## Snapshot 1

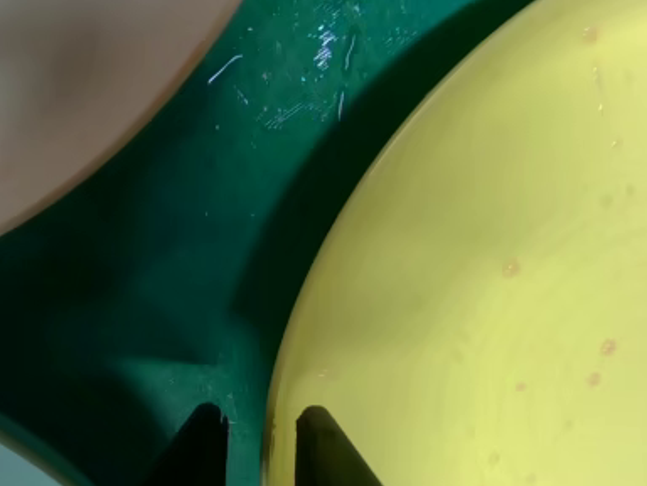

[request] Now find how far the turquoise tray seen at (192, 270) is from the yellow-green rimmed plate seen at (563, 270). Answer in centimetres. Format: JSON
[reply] {"value_cm": 7.8}
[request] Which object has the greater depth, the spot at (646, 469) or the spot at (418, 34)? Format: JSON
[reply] {"value": "spot at (646, 469)"}
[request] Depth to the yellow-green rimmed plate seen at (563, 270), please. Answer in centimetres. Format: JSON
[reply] {"value_cm": 12.2}
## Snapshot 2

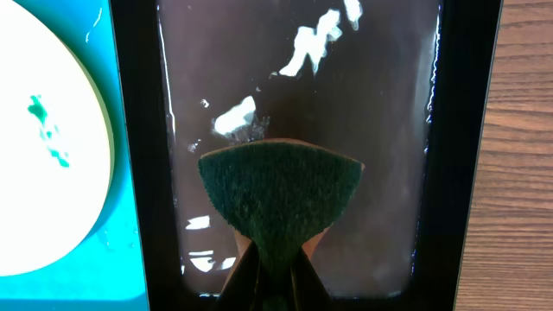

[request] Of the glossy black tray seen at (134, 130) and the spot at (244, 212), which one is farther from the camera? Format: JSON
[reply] {"value": "glossy black tray seen at (134, 130)"}
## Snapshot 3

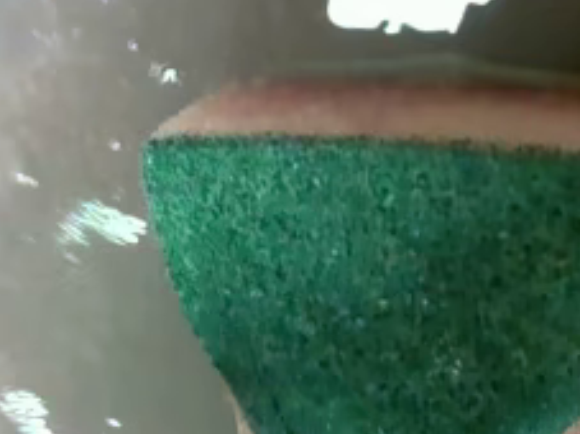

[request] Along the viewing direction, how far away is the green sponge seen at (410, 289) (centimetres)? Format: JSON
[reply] {"value_cm": 8.4}
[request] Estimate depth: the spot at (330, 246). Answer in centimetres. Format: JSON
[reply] {"value_cm": 8.5}
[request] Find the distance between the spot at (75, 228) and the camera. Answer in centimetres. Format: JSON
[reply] {"value_cm": 12.5}
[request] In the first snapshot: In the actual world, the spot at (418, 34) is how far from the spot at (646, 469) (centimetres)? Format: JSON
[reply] {"value_cm": 12.1}
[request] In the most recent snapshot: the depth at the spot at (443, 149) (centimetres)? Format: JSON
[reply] {"value_cm": 8.0}
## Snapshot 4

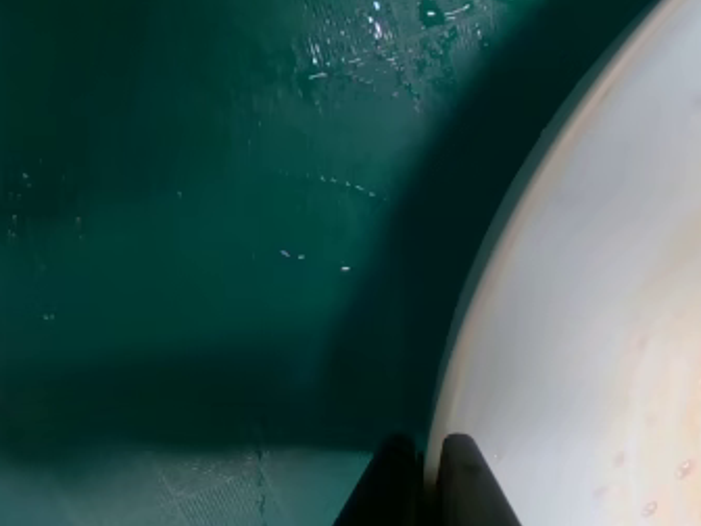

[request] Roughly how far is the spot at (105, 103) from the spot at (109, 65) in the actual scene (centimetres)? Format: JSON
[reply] {"value_cm": 0.4}
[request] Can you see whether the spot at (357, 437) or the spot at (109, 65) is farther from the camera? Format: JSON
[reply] {"value": "spot at (357, 437)"}
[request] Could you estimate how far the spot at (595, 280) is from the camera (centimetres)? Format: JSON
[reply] {"value_cm": 9.3}
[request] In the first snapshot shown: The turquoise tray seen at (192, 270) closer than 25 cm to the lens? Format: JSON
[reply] {"value": true}
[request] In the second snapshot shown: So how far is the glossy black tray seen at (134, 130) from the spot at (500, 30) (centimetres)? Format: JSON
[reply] {"value_cm": 22.5}
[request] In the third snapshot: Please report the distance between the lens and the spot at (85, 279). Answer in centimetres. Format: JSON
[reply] {"value_cm": 12.8}
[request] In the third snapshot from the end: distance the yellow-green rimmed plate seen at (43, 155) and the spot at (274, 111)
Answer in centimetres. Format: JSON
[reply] {"value_cm": 15.9}
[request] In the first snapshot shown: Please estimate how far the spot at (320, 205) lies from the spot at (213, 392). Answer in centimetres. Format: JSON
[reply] {"value_cm": 4.4}
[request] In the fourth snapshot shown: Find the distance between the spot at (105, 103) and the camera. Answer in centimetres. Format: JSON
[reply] {"value_cm": 7.9}
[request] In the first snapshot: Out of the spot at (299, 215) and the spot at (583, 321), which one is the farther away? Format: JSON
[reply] {"value": "spot at (583, 321)"}
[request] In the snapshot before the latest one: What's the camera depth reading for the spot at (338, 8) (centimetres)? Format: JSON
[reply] {"value_cm": 10.4}
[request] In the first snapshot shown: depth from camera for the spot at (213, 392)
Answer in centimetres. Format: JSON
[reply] {"value_cm": 11.1}
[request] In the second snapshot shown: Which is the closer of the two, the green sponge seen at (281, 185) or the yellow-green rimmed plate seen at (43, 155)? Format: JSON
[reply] {"value": "green sponge"}
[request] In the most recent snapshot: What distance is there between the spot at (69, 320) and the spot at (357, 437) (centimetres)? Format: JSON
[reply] {"value_cm": 4.1}
